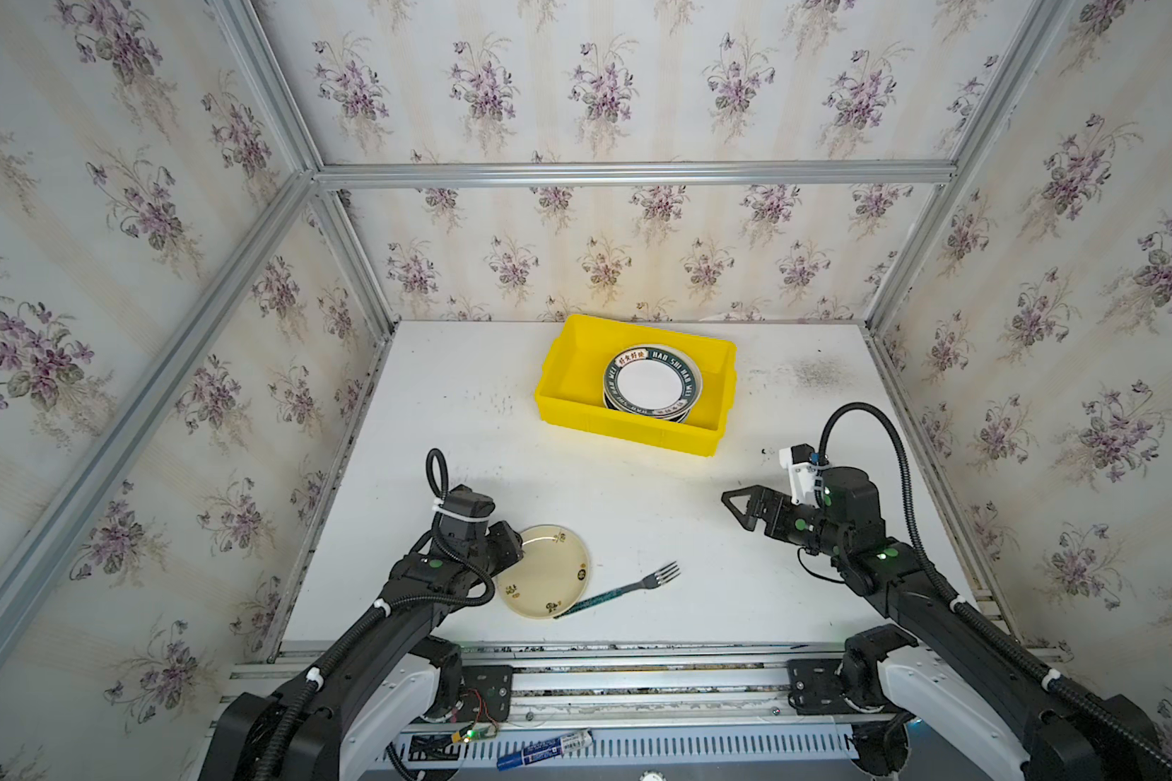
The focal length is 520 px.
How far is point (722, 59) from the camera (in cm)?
88.4
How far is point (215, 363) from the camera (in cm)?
75.2
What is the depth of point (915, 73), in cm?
88.2
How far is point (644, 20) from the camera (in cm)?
84.2
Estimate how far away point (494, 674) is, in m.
0.751
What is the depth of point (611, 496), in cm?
96.0
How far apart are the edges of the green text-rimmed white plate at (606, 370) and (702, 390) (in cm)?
19.6
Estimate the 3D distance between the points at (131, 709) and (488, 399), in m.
0.661
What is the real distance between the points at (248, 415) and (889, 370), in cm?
129.3
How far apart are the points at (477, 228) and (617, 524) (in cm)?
69.2
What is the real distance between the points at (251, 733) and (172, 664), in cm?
40.0
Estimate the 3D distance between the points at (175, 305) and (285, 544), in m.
0.439
